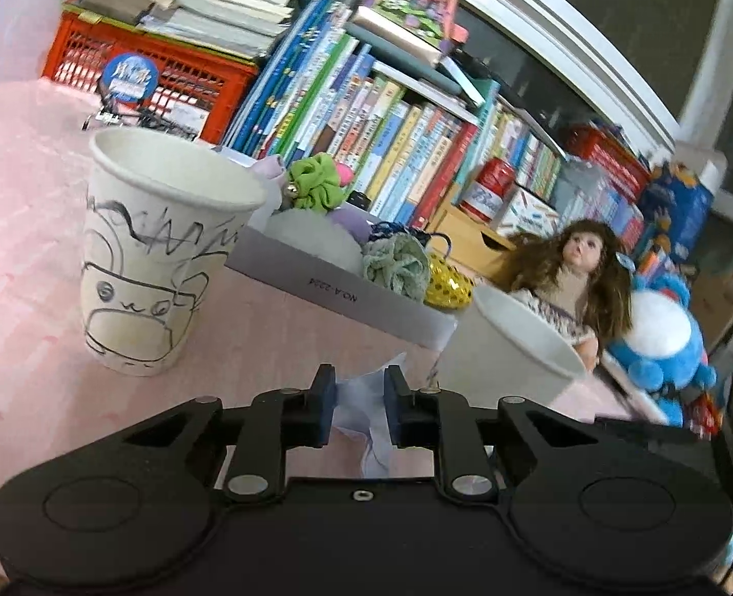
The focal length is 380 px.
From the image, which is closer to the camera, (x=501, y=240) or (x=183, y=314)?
(x=183, y=314)

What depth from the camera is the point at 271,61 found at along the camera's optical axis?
0.487 meters

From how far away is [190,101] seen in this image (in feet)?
1.554

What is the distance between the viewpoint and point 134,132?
0.134m

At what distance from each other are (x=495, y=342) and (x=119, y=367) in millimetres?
168

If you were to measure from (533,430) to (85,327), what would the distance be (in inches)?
6.65

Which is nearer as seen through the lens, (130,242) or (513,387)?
(130,242)

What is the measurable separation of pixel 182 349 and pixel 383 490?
150mm

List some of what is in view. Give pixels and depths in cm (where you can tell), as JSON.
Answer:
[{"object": "thin white tissue", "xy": [364, 419]}, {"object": "blue plush toy", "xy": [661, 326], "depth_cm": 47.3}]

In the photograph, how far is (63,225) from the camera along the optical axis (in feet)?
0.618

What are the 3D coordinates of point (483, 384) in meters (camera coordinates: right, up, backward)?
(0.055, -0.040, -0.171)

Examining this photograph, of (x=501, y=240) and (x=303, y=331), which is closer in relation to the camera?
(x=303, y=331)

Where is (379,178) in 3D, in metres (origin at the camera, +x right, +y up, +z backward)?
(0.023, 0.207, -0.645)

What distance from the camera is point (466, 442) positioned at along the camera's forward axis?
3.01 inches

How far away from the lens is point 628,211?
719mm

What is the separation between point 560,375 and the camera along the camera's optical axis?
15.7cm

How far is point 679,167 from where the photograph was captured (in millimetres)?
666

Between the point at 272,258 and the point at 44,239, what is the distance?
0.521 ft
